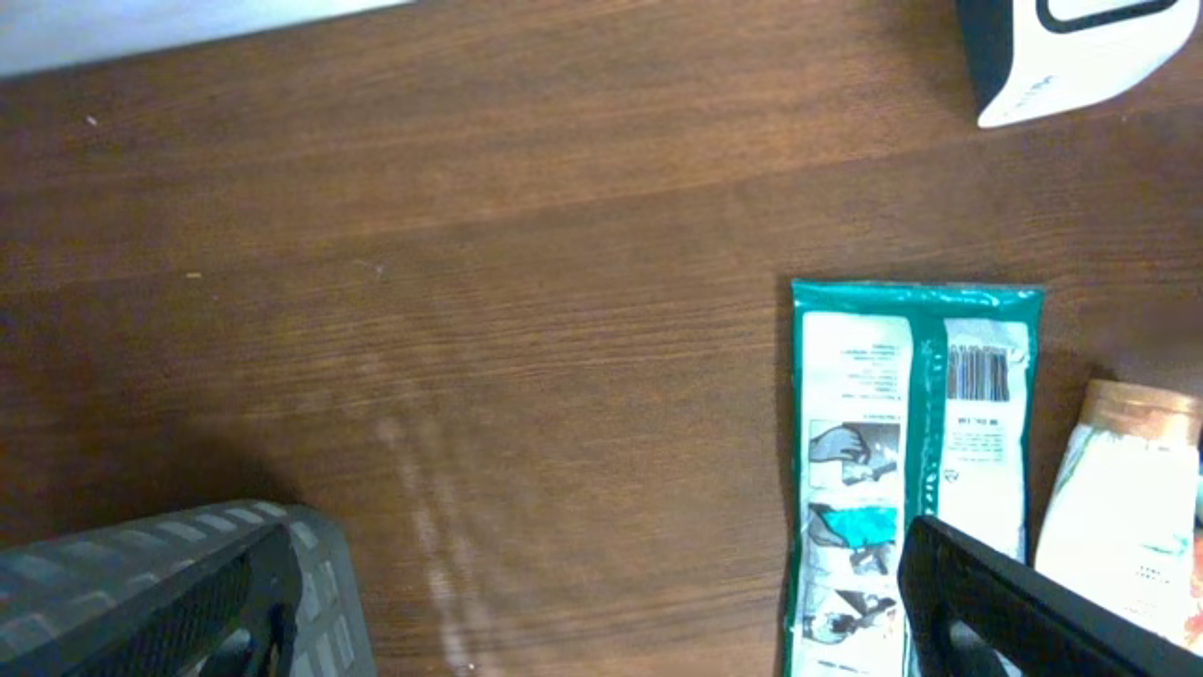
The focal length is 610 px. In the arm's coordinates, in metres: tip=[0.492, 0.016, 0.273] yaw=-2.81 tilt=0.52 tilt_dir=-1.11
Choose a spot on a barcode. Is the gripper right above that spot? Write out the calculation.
Barcode: at (974, 360)
Where the gripper would land: (636, 424)
Offset right in the image ≈ 0.192 m
Offset up in the image ≈ 0.040 m
Image right, in the arm's axes = (cos(yaw), sin(yaw)) = (cos(-2.81), sin(-2.81)) = (-0.946, -0.326)
Image up, in the arm's axes = (-sin(yaw), cos(yaw)) = (0.326, -0.946)
Move = offset right * image right + offset up * image up = 0.192 * (-0.946, -0.326) + 0.040 * (0.326, -0.946) = (-0.169, -0.100) m
Target = tip + move = (0.492, 0.016) + (-0.169, -0.100) = (0.323, -0.084) m
Distance to move = sqrt((-0.169)^2 + (-0.100)^2) = 0.196 m
Lined up (within 0.02 m)? 0.196 >= 0.02, so no
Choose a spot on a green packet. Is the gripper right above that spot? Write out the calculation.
Green packet: at (912, 350)
Where the gripper would land: (636, 424)
Offset right in the image ≈ 0.158 m
Offset up in the image ≈ 0.044 m
Image right, in the arm's axes = (cos(yaw), sin(yaw)) = (cos(-2.81), sin(-2.81)) = (-0.946, -0.326)
Image up, in the arm's axes = (-sin(yaw), cos(yaw)) = (0.326, -0.946)
Move = offset right * image right + offset up * image up = 0.158 * (-0.946, -0.326) + 0.044 * (0.326, -0.946) = (-0.135, -0.093) m
Target = tip + move = (0.492, 0.016) + (-0.135, -0.093) = (0.357, -0.077) m
Distance to move = sqrt((-0.135)^2 + (-0.093)^2) = 0.164 m
Lined up (within 0.02 m)? 0.164 >= 0.02, so no
